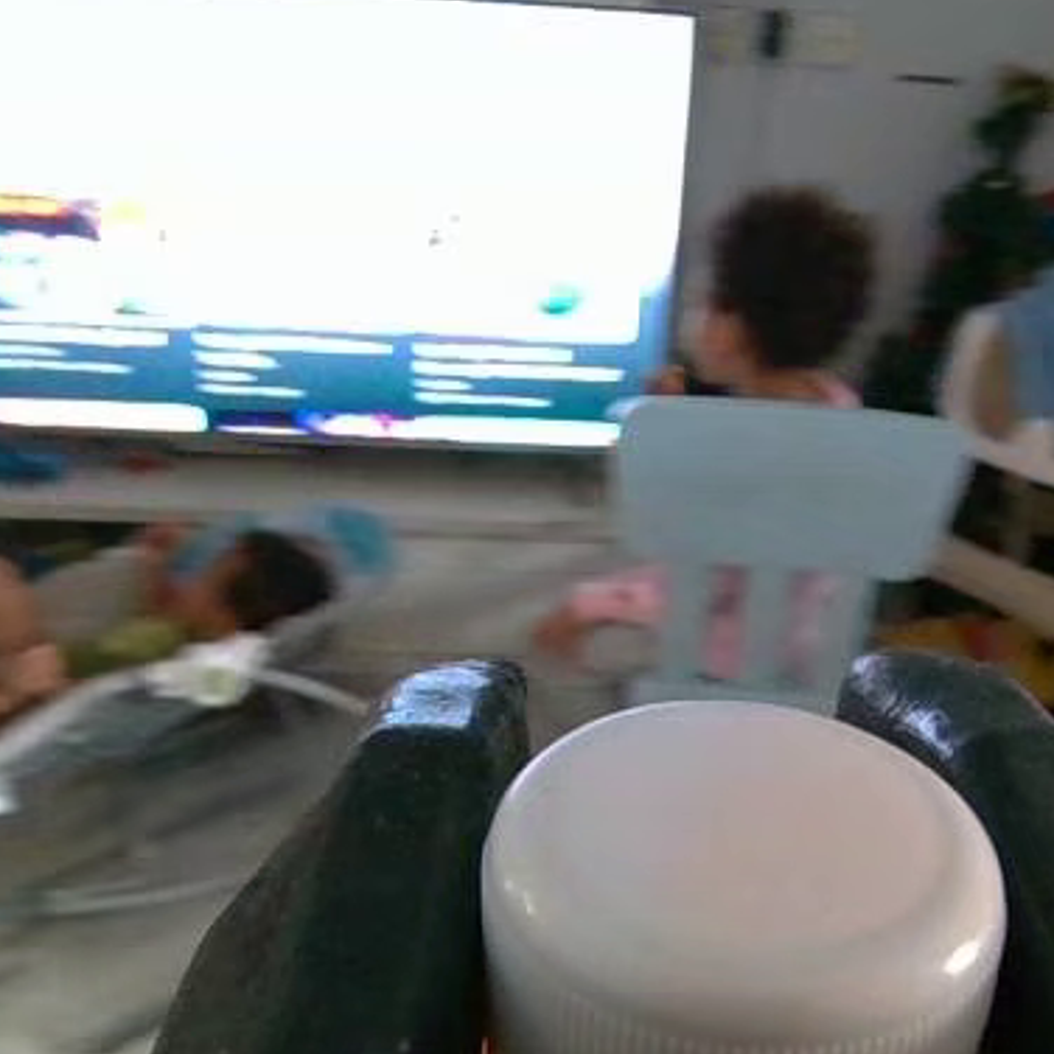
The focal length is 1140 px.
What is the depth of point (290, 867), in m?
0.068
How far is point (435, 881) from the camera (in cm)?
6.6
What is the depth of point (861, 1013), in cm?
5.7
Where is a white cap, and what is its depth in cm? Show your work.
Location: (738, 946)
Edge pixels: (484, 925), (982, 1036)
Span in the image = sqrt((982 - 484)**2 + (1036 - 925)**2) = 510 px
Physical span ~ 2.8 cm
Depth = focal length * physical span / span in the image = 1140 * 2.8 / 510 = 6.3 cm
